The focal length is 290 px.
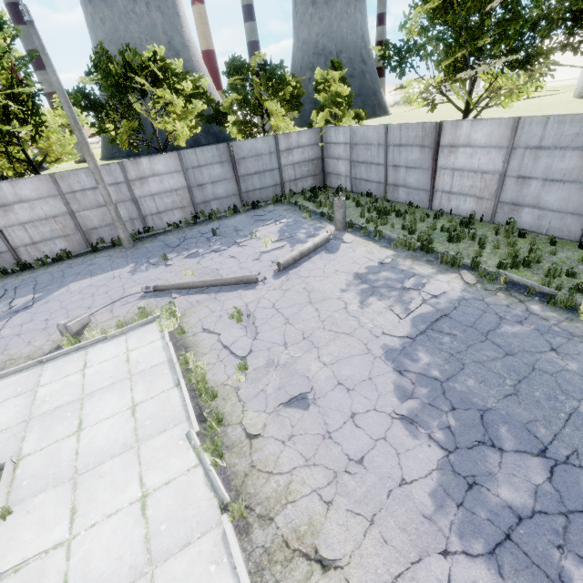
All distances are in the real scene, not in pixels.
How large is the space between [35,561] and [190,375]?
328 cm

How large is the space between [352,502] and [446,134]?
13624 millimetres

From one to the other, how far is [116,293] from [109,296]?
22 cm

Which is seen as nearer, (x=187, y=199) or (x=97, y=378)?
(x=97, y=378)

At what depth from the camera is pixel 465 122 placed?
11.4m

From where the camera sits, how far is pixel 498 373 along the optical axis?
5.70m

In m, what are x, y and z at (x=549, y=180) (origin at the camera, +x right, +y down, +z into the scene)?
(8.63, -3.70, 9.74)

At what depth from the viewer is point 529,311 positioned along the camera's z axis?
712cm

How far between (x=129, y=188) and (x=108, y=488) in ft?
46.9

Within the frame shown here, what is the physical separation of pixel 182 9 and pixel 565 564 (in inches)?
3826

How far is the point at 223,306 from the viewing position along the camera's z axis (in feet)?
29.4

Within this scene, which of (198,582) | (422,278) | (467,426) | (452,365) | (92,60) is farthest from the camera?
(92,60)

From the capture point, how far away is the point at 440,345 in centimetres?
651

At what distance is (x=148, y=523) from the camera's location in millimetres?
4242

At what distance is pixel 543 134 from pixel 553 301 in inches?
241

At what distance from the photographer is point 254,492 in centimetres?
442

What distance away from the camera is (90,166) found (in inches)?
492

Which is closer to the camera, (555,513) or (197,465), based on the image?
(555,513)

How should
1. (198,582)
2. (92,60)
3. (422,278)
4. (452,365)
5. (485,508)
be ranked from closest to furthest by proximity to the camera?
(198,582), (485,508), (452,365), (422,278), (92,60)

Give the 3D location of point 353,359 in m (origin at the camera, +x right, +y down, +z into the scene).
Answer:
(1.39, 1.51, 6.47)

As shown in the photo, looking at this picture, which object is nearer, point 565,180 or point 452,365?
point 452,365

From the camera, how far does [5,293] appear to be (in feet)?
38.4

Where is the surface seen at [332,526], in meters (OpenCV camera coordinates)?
(0.54, 3.15, 3.91)
